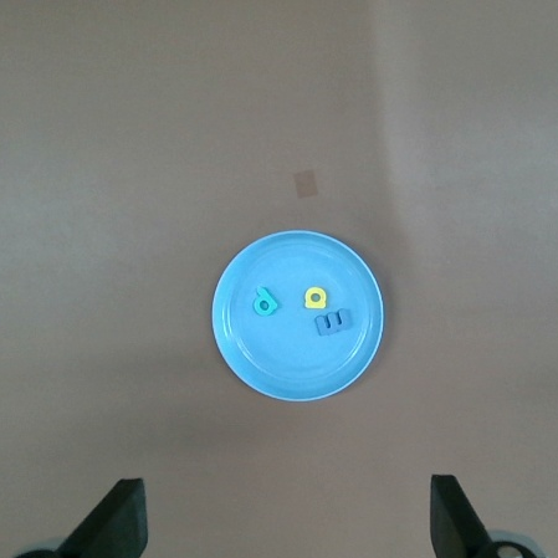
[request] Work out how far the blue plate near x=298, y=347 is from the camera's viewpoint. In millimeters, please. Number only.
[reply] 578
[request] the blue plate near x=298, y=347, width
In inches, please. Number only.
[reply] 7.8
